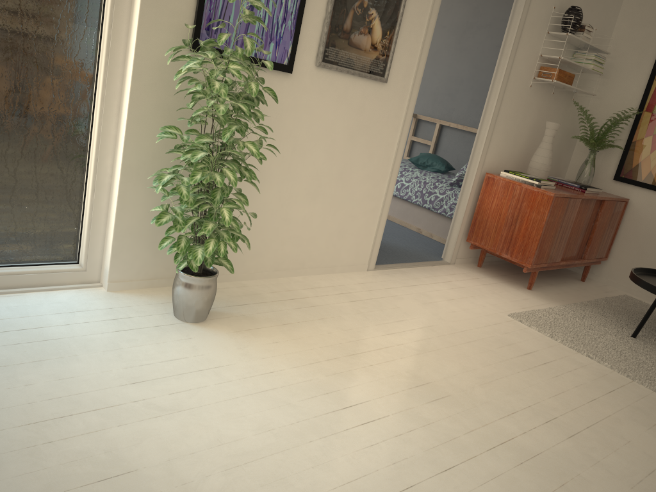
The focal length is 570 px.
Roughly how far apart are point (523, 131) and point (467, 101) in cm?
153

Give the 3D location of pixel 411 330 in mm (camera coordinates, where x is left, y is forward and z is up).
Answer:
(-427, 2903, -452)

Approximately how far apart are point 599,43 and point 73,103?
408 cm

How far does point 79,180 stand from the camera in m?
2.45

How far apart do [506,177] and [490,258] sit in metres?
0.85

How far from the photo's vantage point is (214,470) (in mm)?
1611

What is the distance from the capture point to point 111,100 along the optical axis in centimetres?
238

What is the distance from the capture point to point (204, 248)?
7.28 feet

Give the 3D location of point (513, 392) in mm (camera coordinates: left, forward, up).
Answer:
(-809, 2479, -657)

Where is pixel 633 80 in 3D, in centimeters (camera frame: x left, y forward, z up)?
(-245, 457, 130)

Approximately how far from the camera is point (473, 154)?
4106 millimetres

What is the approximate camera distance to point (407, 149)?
626 centimetres

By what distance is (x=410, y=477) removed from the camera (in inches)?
69.6

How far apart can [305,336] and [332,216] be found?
3.18 ft

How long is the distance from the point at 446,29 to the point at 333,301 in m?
3.99

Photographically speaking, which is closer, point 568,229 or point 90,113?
point 90,113

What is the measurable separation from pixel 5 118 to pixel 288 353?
1.45 meters

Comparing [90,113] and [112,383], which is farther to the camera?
[90,113]

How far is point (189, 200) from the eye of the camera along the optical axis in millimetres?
2174

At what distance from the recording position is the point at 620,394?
270 centimetres

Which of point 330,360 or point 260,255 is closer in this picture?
point 330,360

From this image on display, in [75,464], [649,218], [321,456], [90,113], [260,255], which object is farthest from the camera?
[649,218]

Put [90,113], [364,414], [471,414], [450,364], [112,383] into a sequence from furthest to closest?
[450,364], [90,113], [471,414], [364,414], [112,383]
